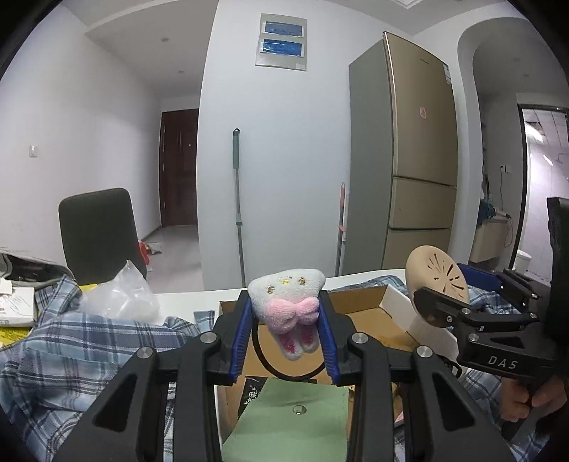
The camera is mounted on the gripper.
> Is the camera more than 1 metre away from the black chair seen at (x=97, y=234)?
No
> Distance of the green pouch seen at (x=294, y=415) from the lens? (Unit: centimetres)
Approx. 11.2 centimetres
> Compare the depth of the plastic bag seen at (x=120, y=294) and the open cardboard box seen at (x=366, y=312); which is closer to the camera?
The plastic bag
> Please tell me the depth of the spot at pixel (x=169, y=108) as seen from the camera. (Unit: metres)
Approx. 3.065 metres
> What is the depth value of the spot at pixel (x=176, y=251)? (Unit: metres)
Approx. 2.585 metres
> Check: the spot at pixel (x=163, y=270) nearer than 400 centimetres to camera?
Yes
